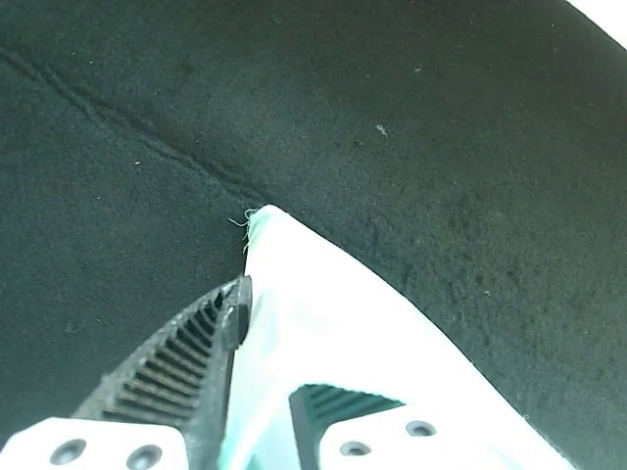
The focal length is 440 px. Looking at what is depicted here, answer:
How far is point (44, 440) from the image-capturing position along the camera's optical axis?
0.070 meters

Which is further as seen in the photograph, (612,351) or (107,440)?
(612,351)

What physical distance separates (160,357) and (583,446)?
231 millimetres

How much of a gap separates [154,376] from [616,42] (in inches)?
13.77

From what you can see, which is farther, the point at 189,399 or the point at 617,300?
the point at 617,300

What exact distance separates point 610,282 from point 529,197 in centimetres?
6.4

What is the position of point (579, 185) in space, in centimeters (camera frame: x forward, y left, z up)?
(26.6, -15.9, 3.0)

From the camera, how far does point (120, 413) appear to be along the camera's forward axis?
3.25 inches

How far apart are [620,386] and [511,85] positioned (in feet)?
0.614

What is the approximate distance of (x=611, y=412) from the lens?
23.1cm

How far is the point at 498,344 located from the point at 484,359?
1.2cm

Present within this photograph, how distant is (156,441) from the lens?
7.0cm

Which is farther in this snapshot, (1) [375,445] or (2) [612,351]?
(2) [612,351]

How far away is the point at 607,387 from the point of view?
0.769ft

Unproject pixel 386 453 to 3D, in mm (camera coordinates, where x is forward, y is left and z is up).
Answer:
(71, -12, -35)

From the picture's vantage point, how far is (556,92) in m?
0.284

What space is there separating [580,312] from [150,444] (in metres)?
0.247

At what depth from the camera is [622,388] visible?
0.234m

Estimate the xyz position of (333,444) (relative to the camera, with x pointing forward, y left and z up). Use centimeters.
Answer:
(7.3, -0.3, -3.4)

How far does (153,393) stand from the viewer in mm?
88

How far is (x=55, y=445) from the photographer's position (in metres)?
0.069
